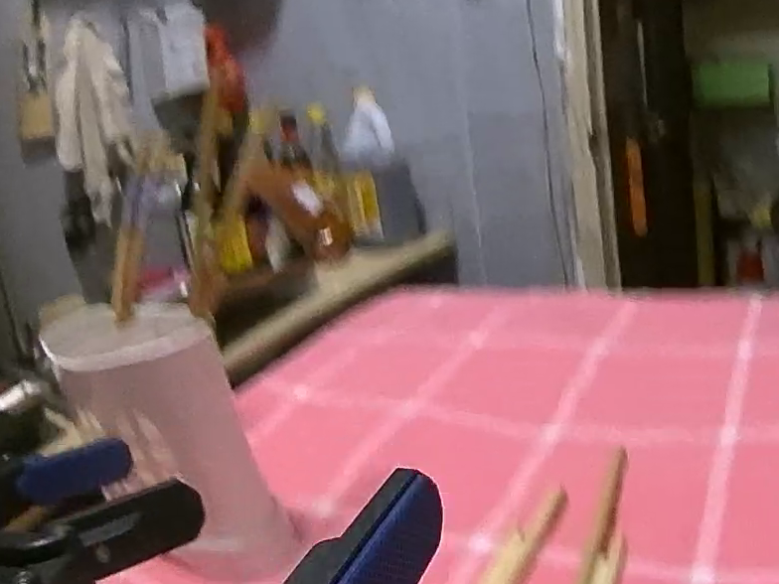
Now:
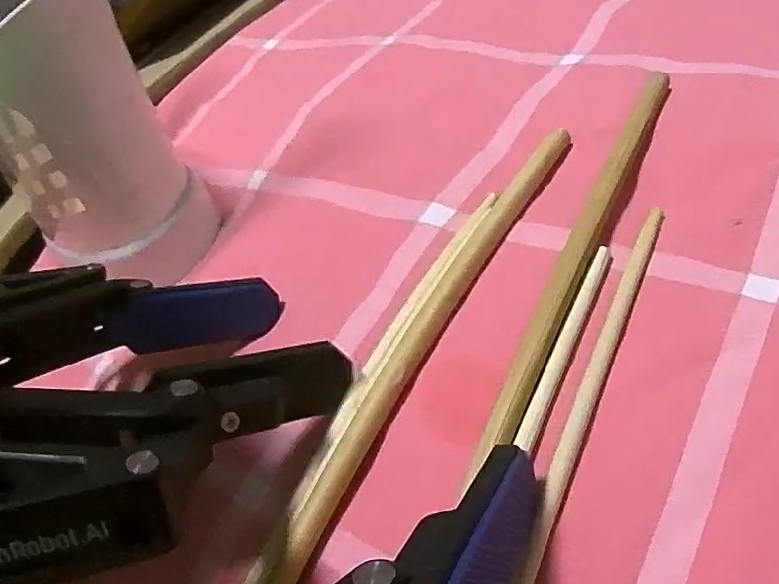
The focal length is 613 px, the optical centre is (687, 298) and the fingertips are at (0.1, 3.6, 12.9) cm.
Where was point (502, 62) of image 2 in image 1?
[503, 436]
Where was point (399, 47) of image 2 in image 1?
[422, 419]
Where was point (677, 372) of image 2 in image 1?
out of view
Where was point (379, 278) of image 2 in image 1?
[446, 580]
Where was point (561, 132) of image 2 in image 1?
[559, 488]
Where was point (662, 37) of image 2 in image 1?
[616, 410]
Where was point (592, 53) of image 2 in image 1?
[567, 424]
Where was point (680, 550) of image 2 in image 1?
out of view
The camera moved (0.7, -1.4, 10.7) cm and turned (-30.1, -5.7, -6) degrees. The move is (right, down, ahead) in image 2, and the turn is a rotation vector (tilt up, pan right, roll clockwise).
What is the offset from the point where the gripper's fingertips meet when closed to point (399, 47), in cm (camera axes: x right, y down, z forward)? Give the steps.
In image 1: (422, 419)
Lens distortion: too large to triangulate
Depth by eye ≈ 26.1 cm
Right of the camera ≈ -14.3 cm
Down from the camera ≈ -12.5 cm
Offset = (right, down, depth) - fingertips = (-14.3, -12.5, 26.1) - (0.1, 3.6, 12.9) = (-14.4, -16.1, 13.2) cm
Between the fingers? no
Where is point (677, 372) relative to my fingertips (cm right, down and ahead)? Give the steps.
In image 1: out of view, so can't triangulate
Depth by eye ≈ 14.5 cm
Right of the camera = (x - centre x) * depth / focal length = (677 - 687) * 14.5 / 613 = -0.2 cm
Down from the camera = (y - centre y) * depth / focal length = (372 - 298) * 14.5 / 613 = 1.8 cm
Offset = (right, down, depth) - fingertips = (-0.2, 1.8, 14.5) - (0.1, 3.6, 12.9) = (-0.3, -1.8, 1.6) cm
Between the fingers? no
